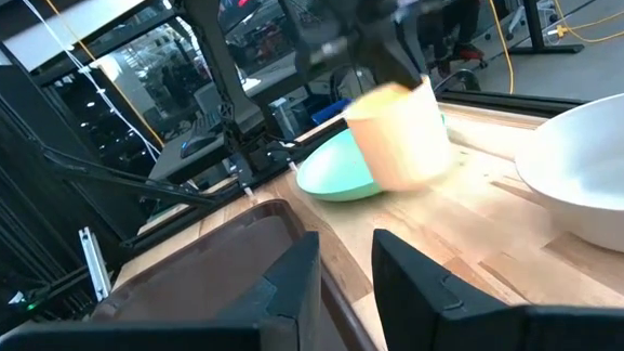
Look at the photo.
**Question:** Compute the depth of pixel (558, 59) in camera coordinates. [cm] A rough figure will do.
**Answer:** 277 centimetres.

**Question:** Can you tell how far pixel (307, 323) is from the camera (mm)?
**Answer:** 69 millimetres.

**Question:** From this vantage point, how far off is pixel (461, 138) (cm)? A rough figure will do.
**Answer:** 53 centimetres.

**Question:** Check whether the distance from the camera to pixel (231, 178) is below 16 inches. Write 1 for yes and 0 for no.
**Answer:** 0

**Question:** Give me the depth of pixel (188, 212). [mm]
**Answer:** 784 millimetres.

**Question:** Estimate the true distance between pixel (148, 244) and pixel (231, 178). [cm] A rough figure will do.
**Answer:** 24 centimetres.

